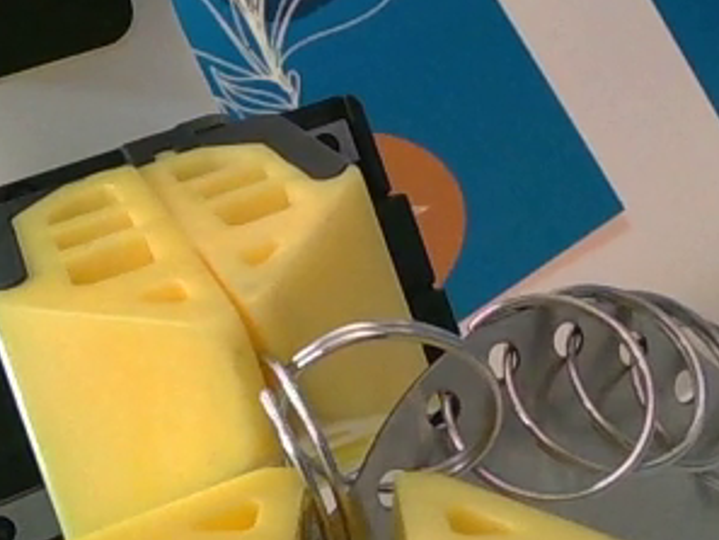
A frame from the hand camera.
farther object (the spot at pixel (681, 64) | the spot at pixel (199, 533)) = spot at pixel (681, 64)
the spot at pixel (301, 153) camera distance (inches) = 6
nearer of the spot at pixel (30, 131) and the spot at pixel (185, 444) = spot at pixel (185, 444)
